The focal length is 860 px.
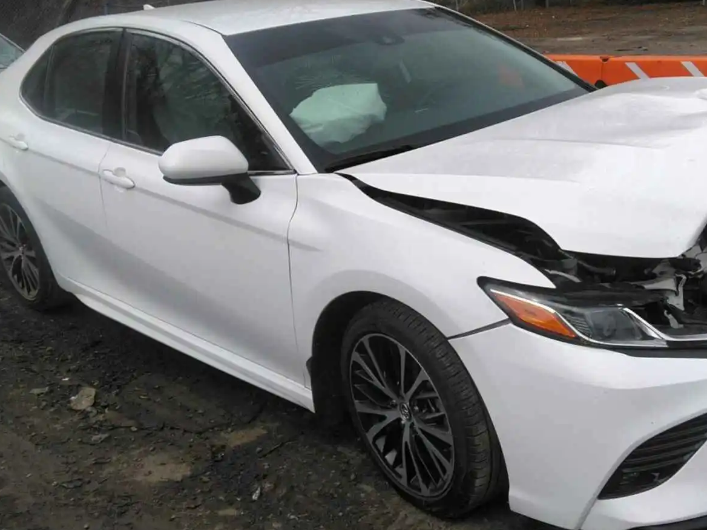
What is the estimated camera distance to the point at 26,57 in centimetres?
502

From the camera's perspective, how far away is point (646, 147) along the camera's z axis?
2.73m

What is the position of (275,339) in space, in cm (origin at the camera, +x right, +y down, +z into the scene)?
(-29, 28, 326)

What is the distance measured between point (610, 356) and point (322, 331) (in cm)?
111

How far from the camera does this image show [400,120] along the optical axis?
340 cm

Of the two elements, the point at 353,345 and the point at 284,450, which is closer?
the point at 353,345

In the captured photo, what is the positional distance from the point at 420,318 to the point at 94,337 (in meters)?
2.72

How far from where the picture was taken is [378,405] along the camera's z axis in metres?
2.98

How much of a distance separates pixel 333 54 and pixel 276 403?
153 cm

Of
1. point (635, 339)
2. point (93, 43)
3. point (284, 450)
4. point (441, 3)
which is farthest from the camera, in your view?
point (441, 3)

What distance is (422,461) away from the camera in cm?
288

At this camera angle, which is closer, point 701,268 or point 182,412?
point 701,268

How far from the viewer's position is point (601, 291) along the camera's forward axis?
2424 millimetres

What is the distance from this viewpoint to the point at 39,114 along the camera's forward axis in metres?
4.64

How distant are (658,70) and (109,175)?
14.9 feet

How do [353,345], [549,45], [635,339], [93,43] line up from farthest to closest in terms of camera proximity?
1. [549,45]
2. [93,43]
3. [353,345]
4. [635,339]

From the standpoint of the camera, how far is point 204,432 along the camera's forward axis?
3720 mm

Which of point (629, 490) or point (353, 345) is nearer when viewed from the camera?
point (629, 490)

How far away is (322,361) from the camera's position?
3.12m

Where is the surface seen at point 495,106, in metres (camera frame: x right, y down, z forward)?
(0.60, -0.67, 3.58)

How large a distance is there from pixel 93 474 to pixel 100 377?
89cm

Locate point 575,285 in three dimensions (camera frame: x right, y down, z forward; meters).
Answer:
(0.64, 0.06, 2.44)

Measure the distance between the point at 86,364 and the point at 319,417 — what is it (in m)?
1.76
